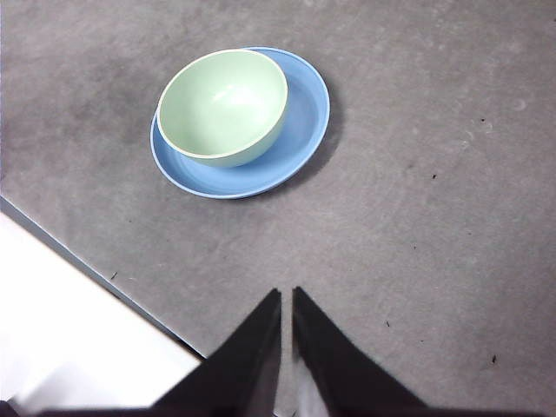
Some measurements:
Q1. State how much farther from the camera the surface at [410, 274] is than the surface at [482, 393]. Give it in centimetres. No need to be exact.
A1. 5 cm.

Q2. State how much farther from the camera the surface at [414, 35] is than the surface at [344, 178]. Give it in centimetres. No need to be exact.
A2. 7 cm.

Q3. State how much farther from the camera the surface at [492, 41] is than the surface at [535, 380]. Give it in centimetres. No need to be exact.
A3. 15 cm.

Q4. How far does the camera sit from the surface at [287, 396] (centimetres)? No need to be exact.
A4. 32 cm.

